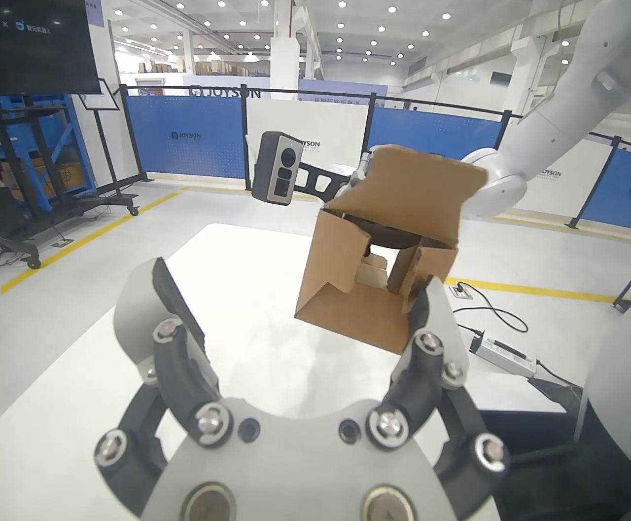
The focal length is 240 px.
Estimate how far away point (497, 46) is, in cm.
375.5
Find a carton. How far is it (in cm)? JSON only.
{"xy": [412, 192], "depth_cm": 9.2}
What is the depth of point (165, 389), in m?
0.06
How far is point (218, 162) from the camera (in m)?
3.04
